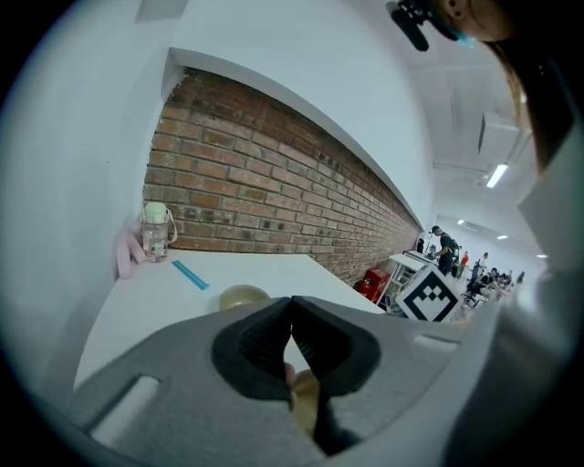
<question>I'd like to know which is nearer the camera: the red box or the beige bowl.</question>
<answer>beige bowl</answer>
